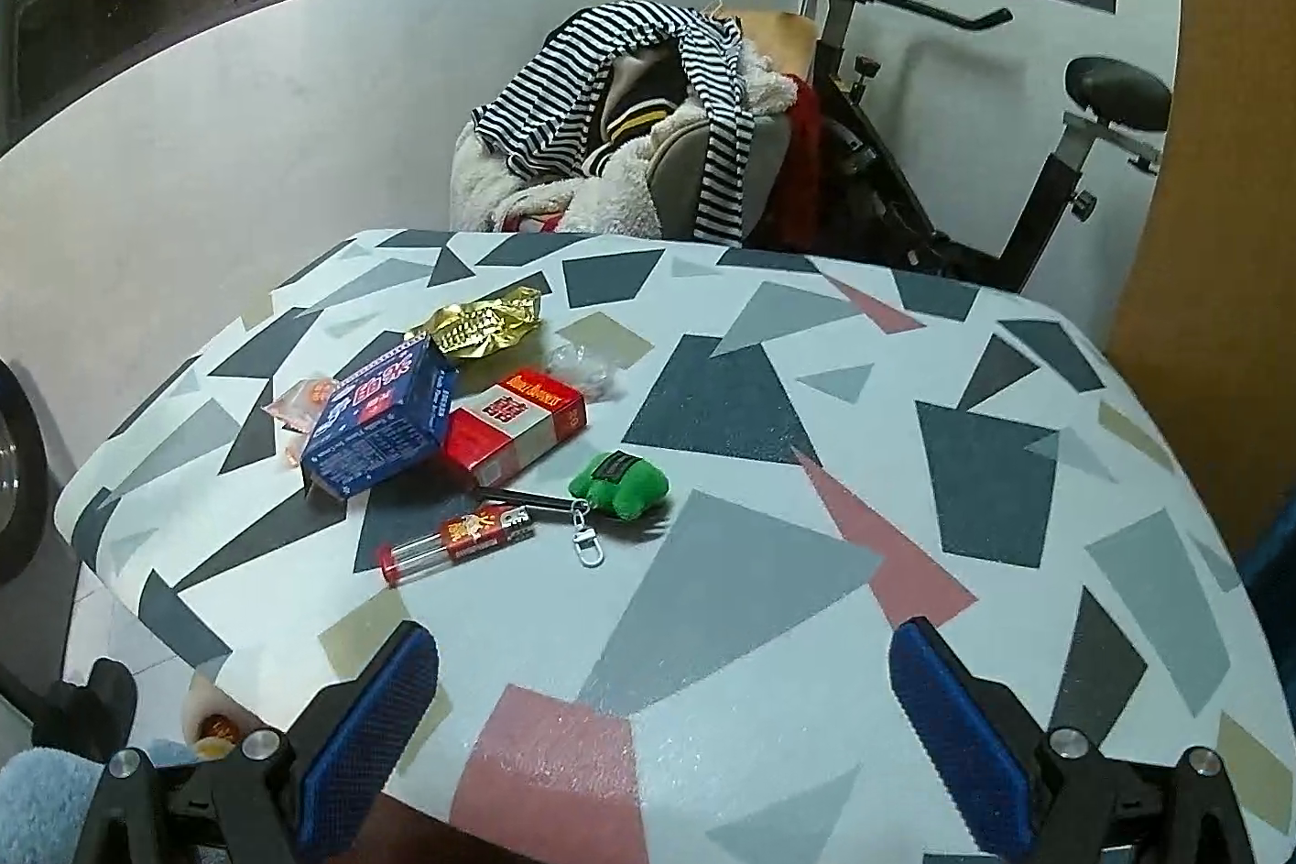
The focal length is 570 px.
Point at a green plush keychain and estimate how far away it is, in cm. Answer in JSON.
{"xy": [621, 484], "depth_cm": 28.0}
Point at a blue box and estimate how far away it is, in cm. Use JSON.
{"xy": [382, 418], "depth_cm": 27.1}
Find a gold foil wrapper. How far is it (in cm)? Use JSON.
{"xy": [479, 327], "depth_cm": 38.2}
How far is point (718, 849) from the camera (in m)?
0.171
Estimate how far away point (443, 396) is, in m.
0.315
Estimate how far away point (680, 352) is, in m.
0.418
